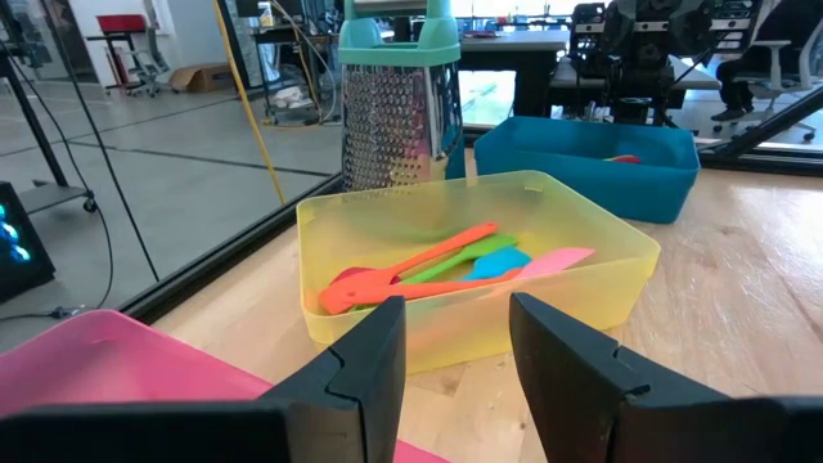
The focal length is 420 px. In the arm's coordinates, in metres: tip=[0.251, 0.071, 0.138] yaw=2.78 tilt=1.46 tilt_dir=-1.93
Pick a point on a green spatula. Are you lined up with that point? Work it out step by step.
Green spatula: pixel (493, 243)
Where the gripper would land if lowered vertically: below the picture
Offset right in the picture ≈ 0.062 m
Offset up in the picture ≈ 0.281 m
Picture right, in the arm's axes = (cos(yaw), sin(yaw)) = (cos(2.78), sin(2.78)) = (-0.935, 0.354)
Picture up, in the arm's axes = (-sin(yaw), cos(yaw)) = (-0.354, -0.935)
Move = offset right × picture right + offset up × picture up = 0.062 × (-0.935, 0.354) + 0.281 × (-0.354, -0.935) = (-0.157, -0.241) m
New position = tip + move = (0.251, 0.071) + (-0.157, -0.241) = (0.094, -0.170) m
Length of the move = √((-0.157)² + (-0.241)²) = 0.288 m
Lined up (within 0.02 m)? 0.288 ≥ 0.02, so no
